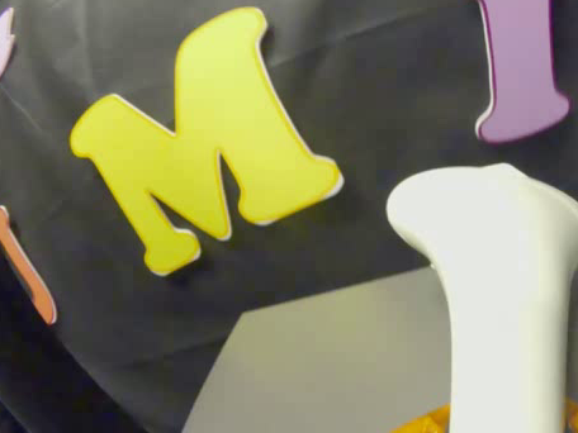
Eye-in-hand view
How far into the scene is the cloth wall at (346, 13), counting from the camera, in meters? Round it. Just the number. 0.45
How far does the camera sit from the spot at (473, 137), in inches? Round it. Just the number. 18
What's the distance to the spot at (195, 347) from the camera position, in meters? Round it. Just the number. 0.71
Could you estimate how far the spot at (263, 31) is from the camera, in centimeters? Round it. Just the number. 49
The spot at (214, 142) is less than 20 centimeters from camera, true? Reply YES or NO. NO
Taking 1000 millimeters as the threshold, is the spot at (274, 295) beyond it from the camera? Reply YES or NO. NO
